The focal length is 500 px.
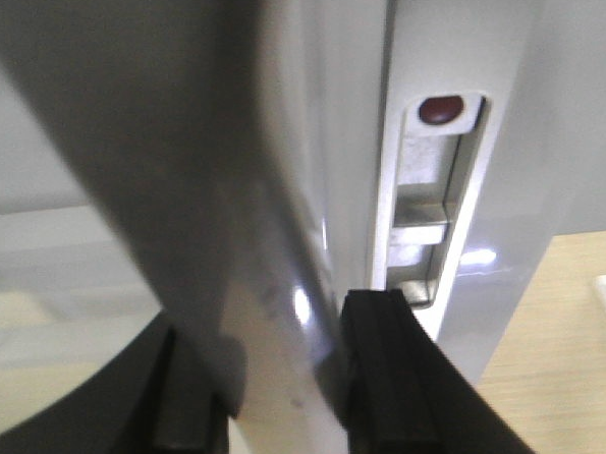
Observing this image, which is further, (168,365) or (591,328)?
(591,328)

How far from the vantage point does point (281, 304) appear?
66 millimetres

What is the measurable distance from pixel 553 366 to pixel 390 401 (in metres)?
1.091

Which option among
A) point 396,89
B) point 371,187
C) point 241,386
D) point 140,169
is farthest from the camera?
point 371,187

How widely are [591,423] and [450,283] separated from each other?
3.091 feet

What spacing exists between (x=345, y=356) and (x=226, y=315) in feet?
0.107

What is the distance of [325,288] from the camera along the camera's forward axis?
7.3 cm

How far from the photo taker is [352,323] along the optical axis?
9.3 cm

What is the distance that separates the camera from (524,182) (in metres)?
0.185

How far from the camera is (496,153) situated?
172 mm

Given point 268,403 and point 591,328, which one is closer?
point 268,403

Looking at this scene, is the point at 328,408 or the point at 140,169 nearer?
the point at 140,169

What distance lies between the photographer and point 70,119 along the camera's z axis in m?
0.042

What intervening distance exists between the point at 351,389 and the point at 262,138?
52mm

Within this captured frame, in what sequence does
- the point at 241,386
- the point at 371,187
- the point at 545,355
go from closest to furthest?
the point at 241,386, the point at 371,187, the point at 545,355

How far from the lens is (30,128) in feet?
0.602

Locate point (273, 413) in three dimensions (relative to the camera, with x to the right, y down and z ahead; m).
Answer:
(-0.005, 0.033, 0.092)

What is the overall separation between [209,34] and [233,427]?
0.251ft

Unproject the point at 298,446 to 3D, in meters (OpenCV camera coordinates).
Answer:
(-0.001, 0.045, 0.106)

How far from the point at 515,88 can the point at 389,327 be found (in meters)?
0.095

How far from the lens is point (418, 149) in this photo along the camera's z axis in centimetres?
16.9

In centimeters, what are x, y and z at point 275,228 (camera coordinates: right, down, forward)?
(-0.3, 0.0, 5.6)

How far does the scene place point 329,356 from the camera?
8.4cm
